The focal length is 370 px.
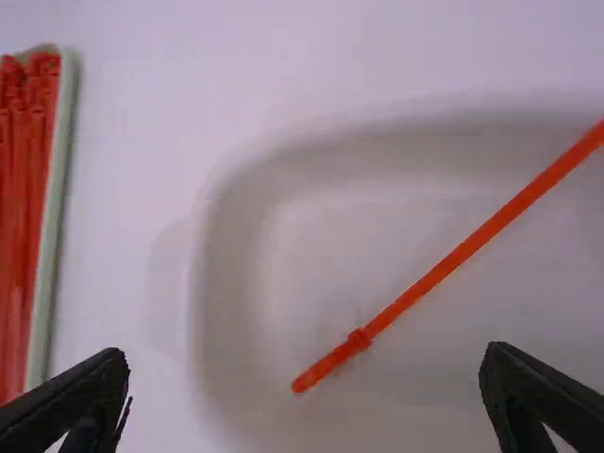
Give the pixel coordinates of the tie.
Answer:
(453, 256)

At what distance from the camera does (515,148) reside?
16.5 cm

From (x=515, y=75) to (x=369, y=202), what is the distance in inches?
3.53

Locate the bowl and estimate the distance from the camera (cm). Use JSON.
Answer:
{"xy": [218, 284], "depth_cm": 21.2}

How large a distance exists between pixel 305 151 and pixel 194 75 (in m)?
0.106

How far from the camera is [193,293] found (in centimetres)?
21.7

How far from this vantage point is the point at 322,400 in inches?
6.99

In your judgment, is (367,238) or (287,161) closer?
(367,238)

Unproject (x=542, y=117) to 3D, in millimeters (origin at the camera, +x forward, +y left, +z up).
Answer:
(164, -107, 51)

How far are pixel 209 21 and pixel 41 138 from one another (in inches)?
6.20

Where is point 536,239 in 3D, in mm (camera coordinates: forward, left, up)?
(156, -99, -4)

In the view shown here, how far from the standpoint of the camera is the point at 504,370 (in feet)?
0.278

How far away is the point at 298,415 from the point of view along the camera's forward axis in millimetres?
181

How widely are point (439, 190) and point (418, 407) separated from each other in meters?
0.098

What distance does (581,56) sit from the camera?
163 mm

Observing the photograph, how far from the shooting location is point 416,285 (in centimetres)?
16.5

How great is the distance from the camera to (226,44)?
24.5cm

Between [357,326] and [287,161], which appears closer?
[357,326]

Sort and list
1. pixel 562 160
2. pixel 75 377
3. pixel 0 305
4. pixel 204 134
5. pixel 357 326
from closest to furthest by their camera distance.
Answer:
pixel 75 377
pixel 562 160
pixel 357 326
pixel 204 134
pixel 0 305
